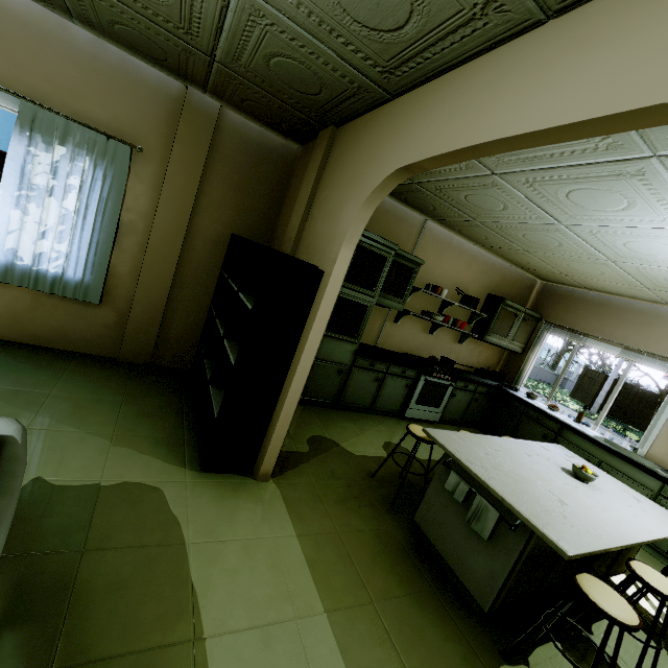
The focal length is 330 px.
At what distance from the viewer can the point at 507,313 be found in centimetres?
589

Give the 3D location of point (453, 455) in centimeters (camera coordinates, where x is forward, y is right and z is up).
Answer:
(235, 84, -86)

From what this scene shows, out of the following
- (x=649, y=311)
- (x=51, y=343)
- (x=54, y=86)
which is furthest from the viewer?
(x=649, y=311)

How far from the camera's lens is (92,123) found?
116 inches

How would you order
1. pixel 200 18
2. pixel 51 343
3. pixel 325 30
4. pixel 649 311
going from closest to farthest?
1. pixel 325 30
2. pixel 200 18
3. pixel 51 343
4. pixel 649 311

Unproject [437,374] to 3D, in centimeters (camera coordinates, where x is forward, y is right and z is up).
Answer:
(491, 153, -59)

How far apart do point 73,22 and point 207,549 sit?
13.3ft

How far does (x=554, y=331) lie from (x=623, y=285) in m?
1.51

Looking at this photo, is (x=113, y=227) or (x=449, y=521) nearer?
(x=449, y=521)

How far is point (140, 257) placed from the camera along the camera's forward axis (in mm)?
3410

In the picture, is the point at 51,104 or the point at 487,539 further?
the point at 51,104

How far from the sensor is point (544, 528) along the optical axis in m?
1.83

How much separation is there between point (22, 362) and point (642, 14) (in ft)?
14.0

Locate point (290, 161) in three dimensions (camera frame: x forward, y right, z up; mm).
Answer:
(3703, -480, 1915)

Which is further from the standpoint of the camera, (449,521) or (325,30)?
(449,521)

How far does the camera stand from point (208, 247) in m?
3.64

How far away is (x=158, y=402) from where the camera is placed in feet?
10.2

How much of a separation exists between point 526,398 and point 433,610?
14.2 ft

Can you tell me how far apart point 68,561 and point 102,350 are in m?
2.47

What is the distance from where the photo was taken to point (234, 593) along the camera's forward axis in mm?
1711

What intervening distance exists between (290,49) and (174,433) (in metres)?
2.82

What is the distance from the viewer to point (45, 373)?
2908mm

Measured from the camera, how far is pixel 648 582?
201 centimetres
